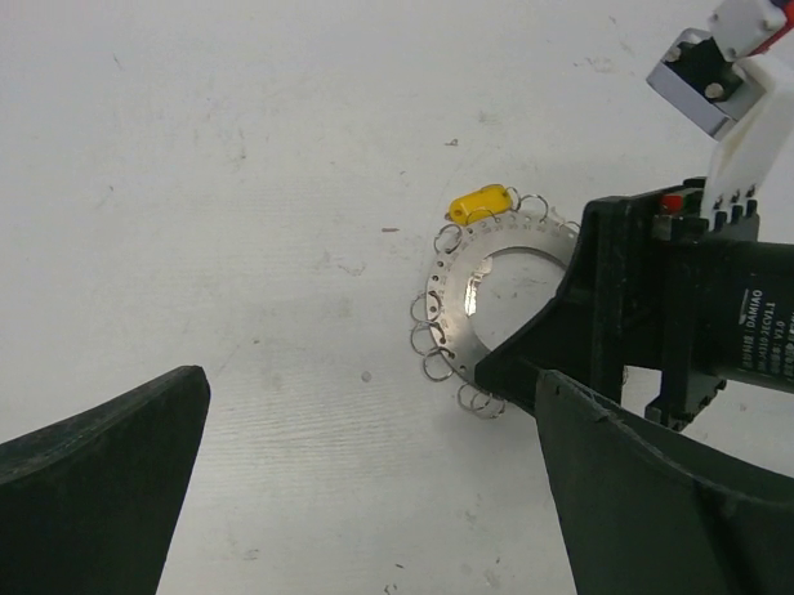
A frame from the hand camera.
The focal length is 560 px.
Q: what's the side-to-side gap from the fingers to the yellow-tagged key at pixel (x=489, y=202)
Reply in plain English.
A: To be in line with the yellow-tagged key at pixel (x=489, y=202), the fingertips should slide 7.7 cm right.
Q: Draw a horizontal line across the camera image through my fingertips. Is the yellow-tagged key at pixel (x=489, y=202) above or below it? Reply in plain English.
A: In the camera image, the yellow-tagged key at pixel (x=489, y=202) is above the fingertips.
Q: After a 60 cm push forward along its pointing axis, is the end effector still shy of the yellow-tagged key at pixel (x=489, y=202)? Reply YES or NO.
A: NO.
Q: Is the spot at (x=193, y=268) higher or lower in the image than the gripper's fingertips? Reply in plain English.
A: In the image, the spot at (x=193, y=268) appears higher than the gripper's fingertips.
